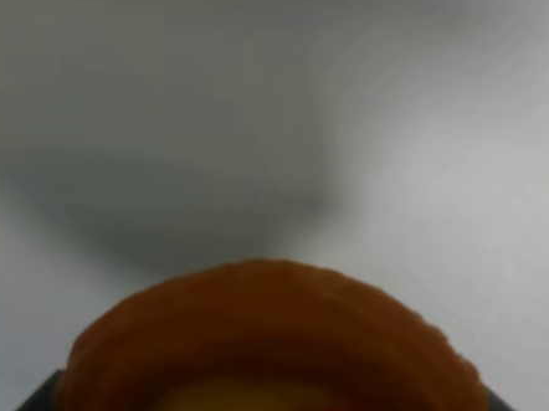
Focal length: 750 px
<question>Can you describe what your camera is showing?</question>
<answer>A blurry, pale grey surface with soft shadows fills most of the view, and a rounded orange-brown object with a yellowish area shows at the bottom.</answer>
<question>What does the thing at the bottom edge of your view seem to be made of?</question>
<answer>Possibly fabric or foam; it's unclear</answer>
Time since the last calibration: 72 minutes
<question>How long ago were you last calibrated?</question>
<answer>I was last calibrated 72 minutes ago.</answer>
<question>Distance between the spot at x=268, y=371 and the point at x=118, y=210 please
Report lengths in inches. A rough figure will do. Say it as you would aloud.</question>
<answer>three inches</answer>
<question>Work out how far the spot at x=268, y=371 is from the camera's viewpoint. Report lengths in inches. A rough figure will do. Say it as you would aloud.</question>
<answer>four inches</answer>
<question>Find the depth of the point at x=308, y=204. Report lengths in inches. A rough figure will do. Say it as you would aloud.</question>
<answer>six inches</answer>
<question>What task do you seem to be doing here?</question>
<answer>I may be holding or reaching for something, but the picture doesn't make the task clear.</answer>
